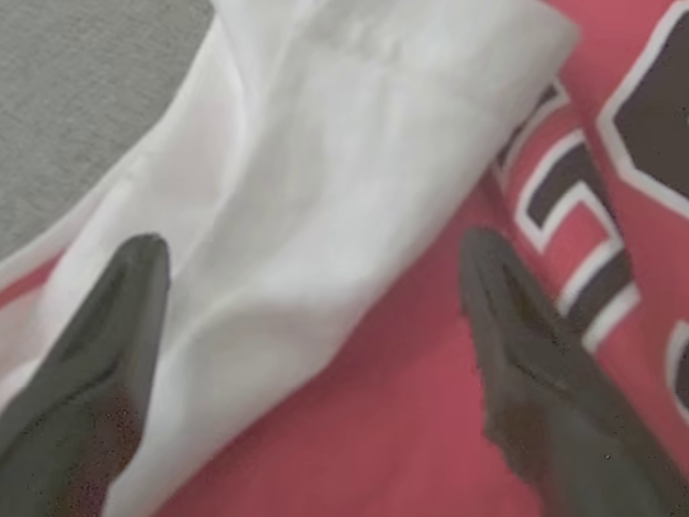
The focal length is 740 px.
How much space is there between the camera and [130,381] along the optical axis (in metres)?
0.083

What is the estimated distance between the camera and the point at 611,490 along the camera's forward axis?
69 millimetres

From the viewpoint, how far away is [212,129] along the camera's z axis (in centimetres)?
13.0

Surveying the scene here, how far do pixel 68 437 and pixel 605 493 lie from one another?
5.1cm

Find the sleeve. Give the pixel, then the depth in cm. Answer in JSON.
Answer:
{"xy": [325, 112], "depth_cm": 11.1}

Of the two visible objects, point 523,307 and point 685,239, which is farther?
point 685,239

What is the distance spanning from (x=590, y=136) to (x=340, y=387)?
0.191 ft

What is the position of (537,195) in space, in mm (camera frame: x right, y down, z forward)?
(28, -9, 111)

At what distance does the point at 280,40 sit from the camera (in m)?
0.111

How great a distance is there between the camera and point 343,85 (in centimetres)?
11.1

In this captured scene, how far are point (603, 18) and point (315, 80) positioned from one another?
0.062m

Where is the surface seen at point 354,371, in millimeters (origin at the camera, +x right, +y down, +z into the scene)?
(2, 18, 123)

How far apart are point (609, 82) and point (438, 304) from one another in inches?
1.90

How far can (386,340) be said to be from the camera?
4.89 inches

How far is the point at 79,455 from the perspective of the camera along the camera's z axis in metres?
0.073

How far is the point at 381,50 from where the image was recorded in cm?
10.7
